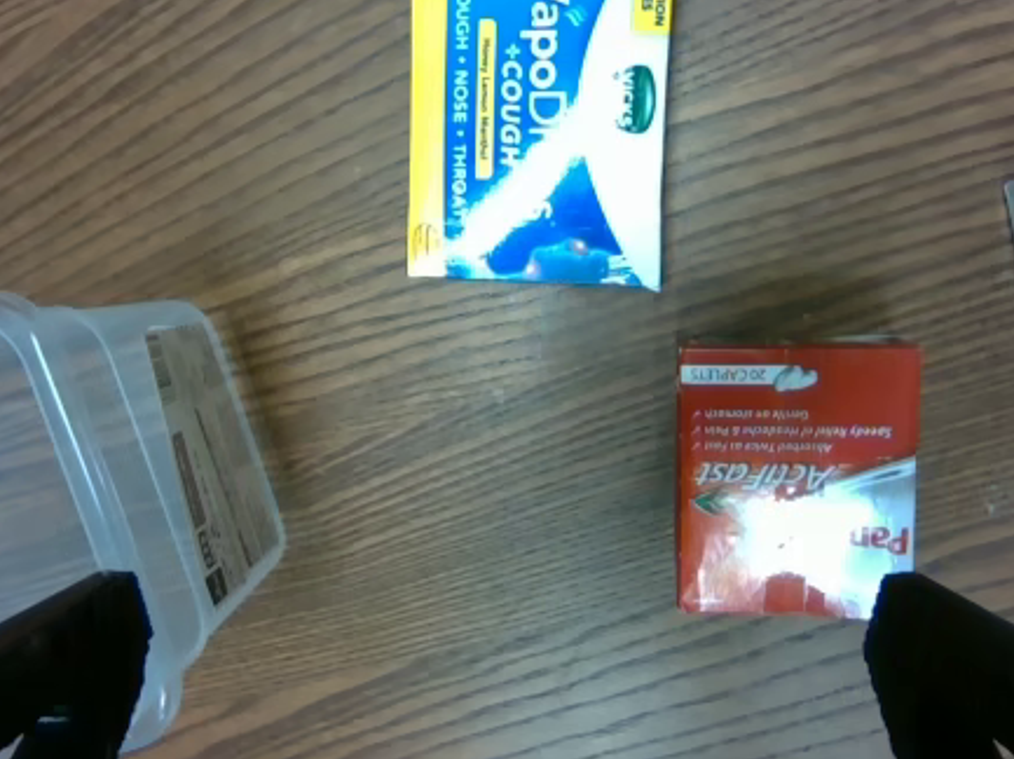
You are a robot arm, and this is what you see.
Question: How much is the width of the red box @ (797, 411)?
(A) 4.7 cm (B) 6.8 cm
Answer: B

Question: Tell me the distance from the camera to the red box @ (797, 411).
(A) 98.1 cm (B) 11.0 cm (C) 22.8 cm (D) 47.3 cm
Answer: C

